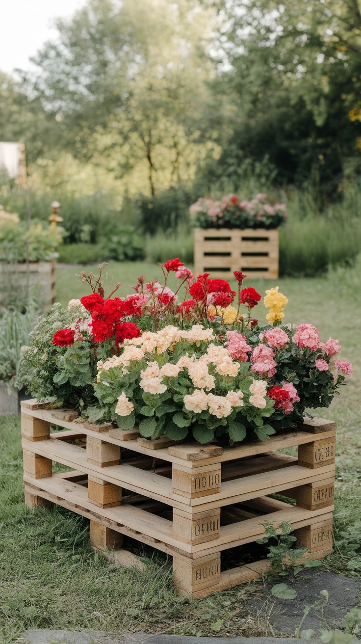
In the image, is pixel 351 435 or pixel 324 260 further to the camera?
pixel 324 260

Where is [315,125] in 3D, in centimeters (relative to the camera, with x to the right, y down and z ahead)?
(282, -410, 1346)

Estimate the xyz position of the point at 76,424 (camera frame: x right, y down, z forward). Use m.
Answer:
(-0.43, 0.42, 2.63)

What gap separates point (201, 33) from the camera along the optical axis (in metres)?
25.6

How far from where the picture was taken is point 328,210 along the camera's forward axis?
11250 mm

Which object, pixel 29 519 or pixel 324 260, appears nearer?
pixel 29 519

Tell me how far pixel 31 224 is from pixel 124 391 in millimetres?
7391

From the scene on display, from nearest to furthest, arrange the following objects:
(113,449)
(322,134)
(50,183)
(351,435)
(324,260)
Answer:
(113,449)
(351,435)
(324,260)
(322,134)
(50,183)

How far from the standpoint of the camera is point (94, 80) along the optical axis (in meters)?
22.9

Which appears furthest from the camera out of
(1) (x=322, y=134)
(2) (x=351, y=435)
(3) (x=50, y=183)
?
(3) (x=50, y=183)

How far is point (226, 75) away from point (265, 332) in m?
10.7

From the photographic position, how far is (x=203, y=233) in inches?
382

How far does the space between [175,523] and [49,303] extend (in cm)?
504

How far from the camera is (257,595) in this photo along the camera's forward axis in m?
2.26

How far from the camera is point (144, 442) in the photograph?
2.31m

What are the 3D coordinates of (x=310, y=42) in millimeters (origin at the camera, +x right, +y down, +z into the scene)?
(2271, -4880, 11281)

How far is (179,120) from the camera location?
63.0 ft

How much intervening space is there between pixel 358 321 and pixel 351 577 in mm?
4823

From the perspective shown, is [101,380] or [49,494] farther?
[49,494]

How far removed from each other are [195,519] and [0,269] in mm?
4783

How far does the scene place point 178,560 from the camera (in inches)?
87.6

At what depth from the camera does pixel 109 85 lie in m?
22.4

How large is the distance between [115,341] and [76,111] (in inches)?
854
